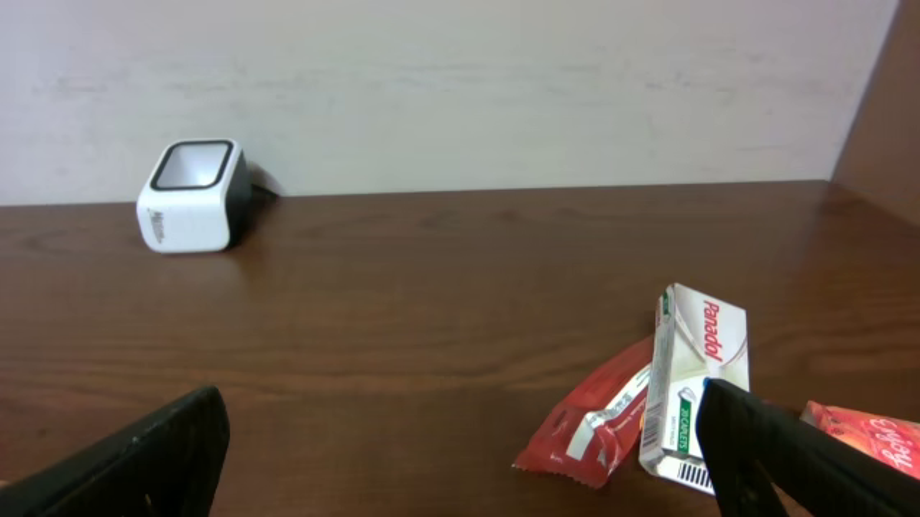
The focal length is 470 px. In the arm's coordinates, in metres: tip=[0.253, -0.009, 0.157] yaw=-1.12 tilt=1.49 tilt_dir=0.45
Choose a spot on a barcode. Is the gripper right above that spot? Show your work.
Barcode: at (695, 474)
Going straight down, the gripper lands: below the image
Error right in the image: about 0.123 m
Error up in the image: about 0.095 m
Image right, in the arm's axes = (cos(yaw), sin(yaw)) = (cos(-1.12), sin(-1.12)) = (0.436, -0.900)
Image up, in the arm's axes = (-sin(yaw), cos(yaw)) = (0.900, 0.436)
Move = error right * image right + error up * image up = 0.123 * (0.436, -0.900) + 0.095 * (0.900, 0.436) = (0.139, -0.069) m
Goal = tip + move = (0.253, -0.009) + (0.139, -0.069) = (0.392, -0.078) m
Distance to move = sqrt(0.139^2 + (-0.069)^2) = 0.155 m
Lined up (within 0.02 m)? 0.155 >= 0.02, so no
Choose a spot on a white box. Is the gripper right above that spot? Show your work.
White box: at (700, 323)
Going straight down, the gripper lands: below the image
Error right in the image: about 0.154 m
Error up in the image: about 0.179 m
Image right, in the arm's axes = (cos(yaw), sin(yaw)) = (cos(-1.12), sin(-1.12)) = (0.436, -0.900)
Image up, in the arm's axes = (-sin(yaw), cos(yaw)) = (0.900, 0.436)
Move = error right * image right + error up * image up = 0.154 * (0.436, -0.900) + 0.179 * (0.900, 0.436) = (0.228, -0.061) m
Goal = tip + move = (0.253, -0.009) + (0.228, -0.061) = (0.481, -0.070) m
Distance to move = sqrt(0.228^2 + (-0.061)^2) = 0.236 m
Lined up (within 0.02 m)? 0.236 >= 0.02, so no
